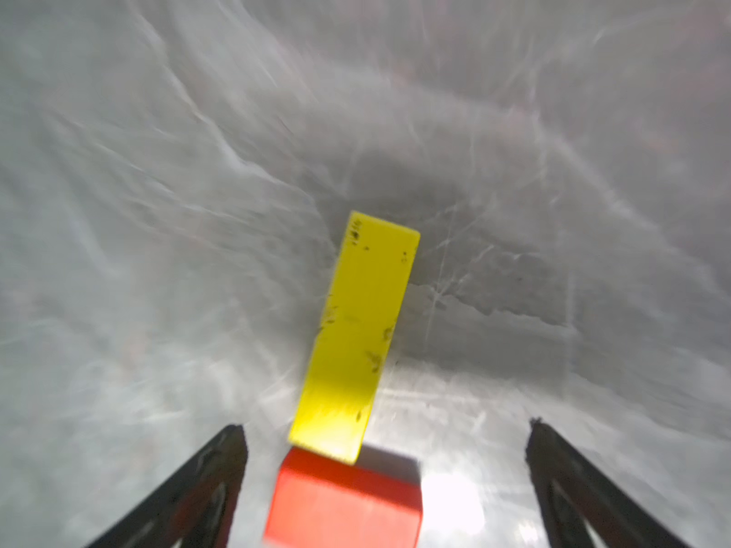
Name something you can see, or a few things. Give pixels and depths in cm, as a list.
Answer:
- red block (342, 503): 12.3 cm
- yellow block (360, 332): 12.3 cm

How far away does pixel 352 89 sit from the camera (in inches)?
5.39

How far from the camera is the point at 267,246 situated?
14.0 cm

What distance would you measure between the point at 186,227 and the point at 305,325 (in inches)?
2.72

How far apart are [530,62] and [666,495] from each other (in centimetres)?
18.3

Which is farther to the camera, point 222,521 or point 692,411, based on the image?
point 692,411

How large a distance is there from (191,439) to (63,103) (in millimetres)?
158

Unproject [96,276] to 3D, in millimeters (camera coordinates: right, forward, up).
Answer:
(-125, 146, -1)

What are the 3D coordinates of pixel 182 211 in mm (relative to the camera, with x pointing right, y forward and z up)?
(-84, 143, 27)

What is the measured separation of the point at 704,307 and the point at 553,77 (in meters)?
0.112

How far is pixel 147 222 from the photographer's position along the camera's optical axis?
144mm

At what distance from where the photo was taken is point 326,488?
12.3cm

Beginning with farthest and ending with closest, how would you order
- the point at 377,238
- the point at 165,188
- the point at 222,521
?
the point at 165,188
the point at 377,238
the point at 222,521

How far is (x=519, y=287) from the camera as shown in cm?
13.2

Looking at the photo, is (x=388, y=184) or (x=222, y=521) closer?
(x=222, y=521)

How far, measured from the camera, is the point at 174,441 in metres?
0.144

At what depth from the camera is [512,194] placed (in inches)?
5.21

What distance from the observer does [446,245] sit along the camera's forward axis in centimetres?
13.4
